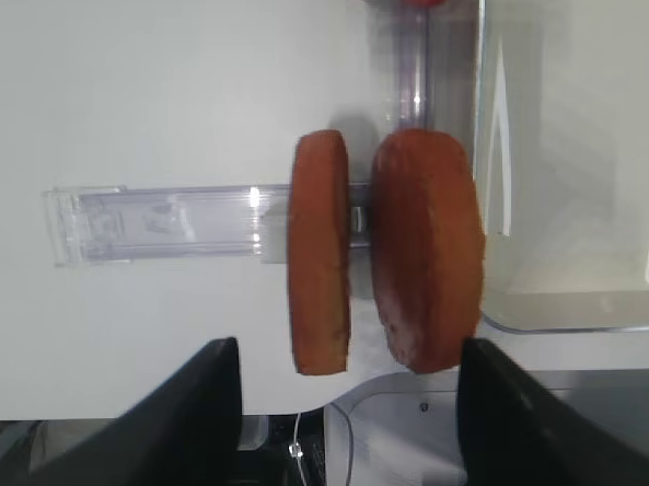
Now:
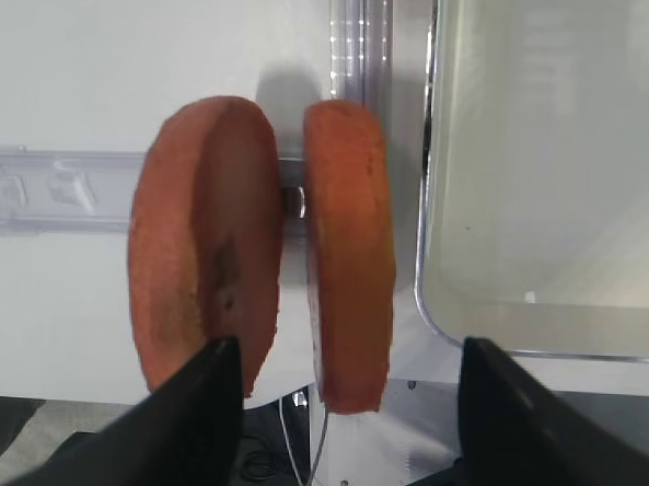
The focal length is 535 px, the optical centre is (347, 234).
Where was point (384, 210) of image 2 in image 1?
[474, 201]
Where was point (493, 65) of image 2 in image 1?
[514, 103]
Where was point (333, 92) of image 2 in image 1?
[388, 129]
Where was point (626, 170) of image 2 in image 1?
[621, 180]
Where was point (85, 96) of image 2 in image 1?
[183, 141]
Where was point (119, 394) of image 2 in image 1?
hidden
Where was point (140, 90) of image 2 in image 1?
[230, 134]
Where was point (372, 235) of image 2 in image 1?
[469, 219]
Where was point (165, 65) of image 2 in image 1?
[252, 113]
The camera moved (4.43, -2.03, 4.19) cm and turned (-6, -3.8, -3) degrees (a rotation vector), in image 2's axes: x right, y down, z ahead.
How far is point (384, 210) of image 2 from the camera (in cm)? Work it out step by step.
Match in image 1: (474, 201)
Lens distortion: small
Corrected for the turn = (474, 201) rotated by (6, 3.8, 3) degrees = (517, 151)
Shift in x = 517 - 384 = 133 px
Pixels from centre = 517 - 347 = 170 px
Depth = (focal length * move right - pixels from centre * move ahead) / shift = (535 * 4.43 - 170 * 4.19) / 133 = (2370.05 - 712.3) / 133 = 1657.75 / 133 = 12.5 cm
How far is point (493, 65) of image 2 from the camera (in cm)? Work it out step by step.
Match in image 1: (514, 103)
Lens distortion: small
Corrected for the turn = (514, 103) rotated by (6, 3.8, 3) degrees = (568, 48)
Shift in x = 568 - 493 = 75 px
Pixels from centre = 568 - 347 = 221 px
Depth = (focal length * move right - pixels from centre * move ahead) / shift = (535 * 4.43 - 221 * 4.19) / 75 = (2370.05 - 925.99) / 75 = 1444.06 / 75 = 19.3 cm
